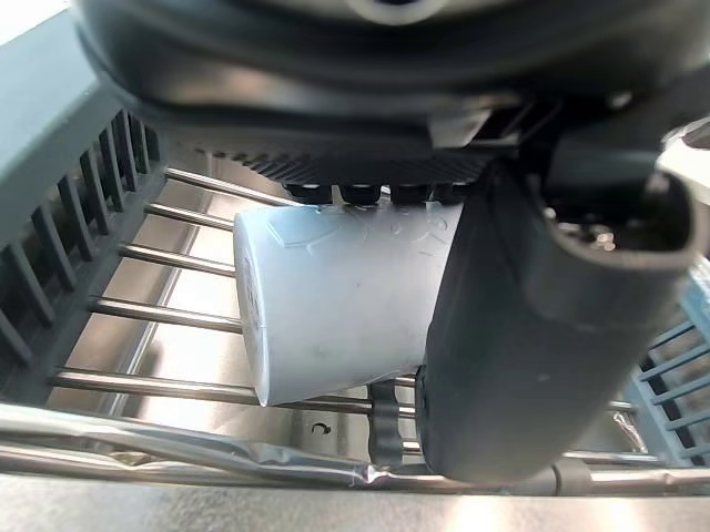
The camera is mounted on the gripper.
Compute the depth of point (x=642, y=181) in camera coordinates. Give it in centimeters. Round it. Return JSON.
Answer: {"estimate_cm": 5}
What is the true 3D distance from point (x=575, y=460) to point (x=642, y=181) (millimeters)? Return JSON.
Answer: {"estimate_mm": 128}
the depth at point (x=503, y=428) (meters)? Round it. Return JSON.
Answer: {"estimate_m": 0.06}
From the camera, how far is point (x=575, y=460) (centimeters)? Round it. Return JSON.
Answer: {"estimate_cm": 13}
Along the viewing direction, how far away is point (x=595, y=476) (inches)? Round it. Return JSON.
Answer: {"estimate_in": 5}
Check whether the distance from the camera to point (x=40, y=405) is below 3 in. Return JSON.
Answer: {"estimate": false}
